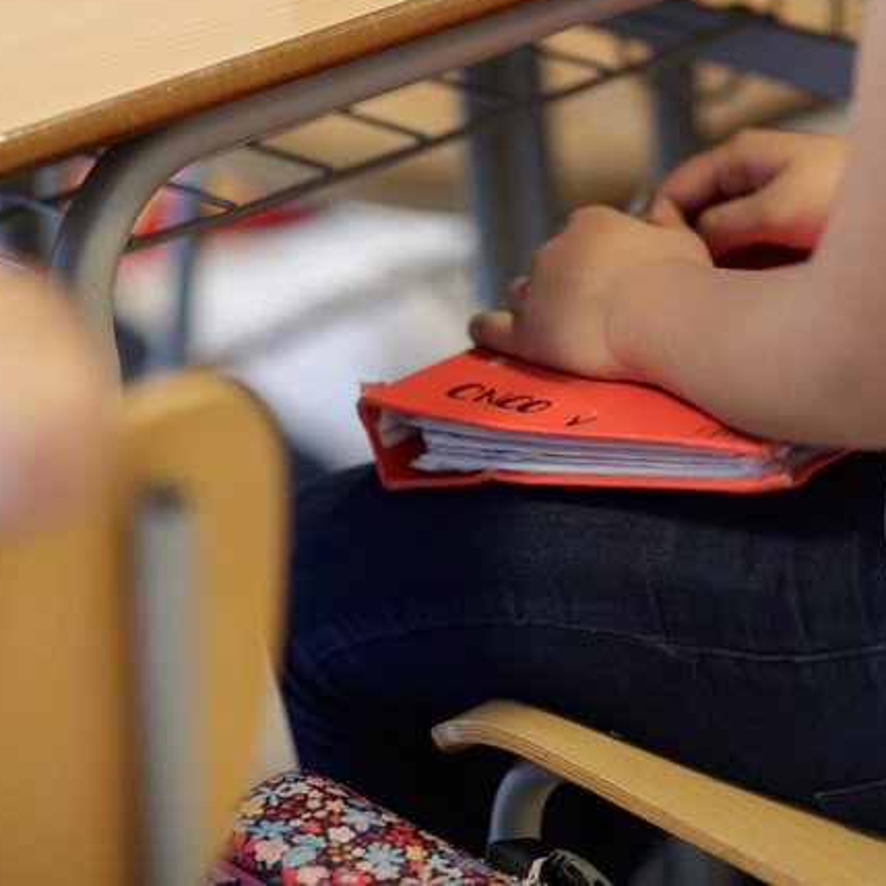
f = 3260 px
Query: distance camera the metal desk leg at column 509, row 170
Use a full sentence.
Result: The depth of the metal desk leg at column 509, row 170 is 2.53 m.
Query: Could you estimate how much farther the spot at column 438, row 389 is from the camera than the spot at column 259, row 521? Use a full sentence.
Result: Taking the spot at column 259, row 521 as the reference, the spot at column 438, row 389 is farther away by 0.49 m.
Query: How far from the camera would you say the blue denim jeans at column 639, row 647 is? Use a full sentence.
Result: Seen from the camera, the blue denim jeans at column 639, row 647 lies at a depth of 1.57 m.
